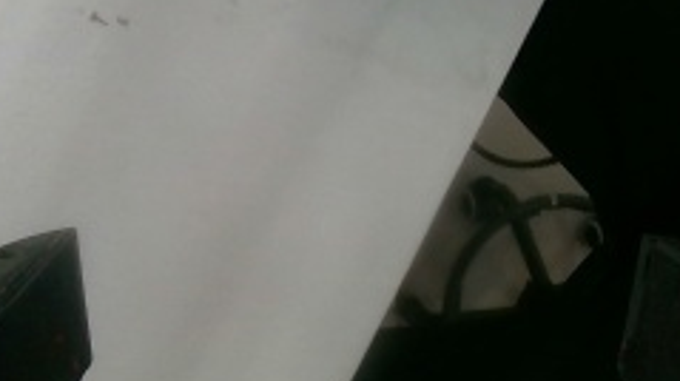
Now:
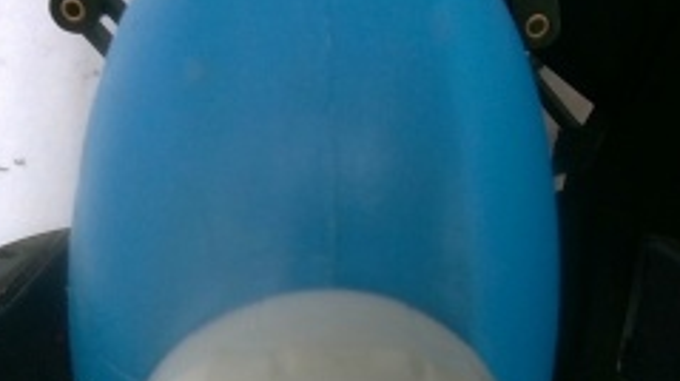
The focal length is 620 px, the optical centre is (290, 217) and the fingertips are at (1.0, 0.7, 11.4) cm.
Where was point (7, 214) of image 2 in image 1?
[83, 69]
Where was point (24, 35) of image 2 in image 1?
out of view
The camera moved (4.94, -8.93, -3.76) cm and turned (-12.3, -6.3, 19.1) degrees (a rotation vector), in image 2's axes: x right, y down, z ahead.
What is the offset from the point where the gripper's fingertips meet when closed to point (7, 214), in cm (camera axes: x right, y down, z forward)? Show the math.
Match in image 1: (83, 69)
Lens distortion: small
Corrected for the turn = (83, 69) rotated by (12.3, 6.3, -19.1) degrees = (85, -1)
Disparity in y = -1 - 214 = -215 px
Pixels from centre = -1 - 217 = -218 px
Depth = (focal length · move down - pixels from centre · move ahead) / disparity = (620 · (-8.93) - (-218) · (-3.76)) / (-215) = (-5536.6 - 819.68) / (-215) = -6356.28 / (-215) = 29.6 cm
Right of the camera = (x - centre x) · depth / focal length = (7 - 290) · 29.6 / 620 = -13.5 cm
Down from the camera = (y - centre y) · depth / focal length = (214 - 217) · 29.6 / 620 = -0.1 cm
From the fingertips = (right, down, depth) - fingertips = (-13.5, -0.1, 29.6) - (1.0, 0.7, 11.4) = (-14.5, -0.8, 18.2) cm
Between the fingers? no
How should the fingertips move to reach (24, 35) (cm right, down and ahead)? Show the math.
Match in image 1: out of view, so can't triangulate
Depth ≈ 27.6 cm
Right of the camera = (x - centre x) · depth / focal length = (24 - 290) · 27.6 / 620 = -11.8 cm
Down from the camera = (y - centre y) · depth / focal length = (35 - 217) · 27.6 / 620 = -8.1 cm
From the fingertips = (right, down, depth) - fingertips = (-11.8, -8.1, 27.6) - (1.0, 0.7, 11.4) = (-12.8, -8.8, 16.2) cm
Between the fingers? no
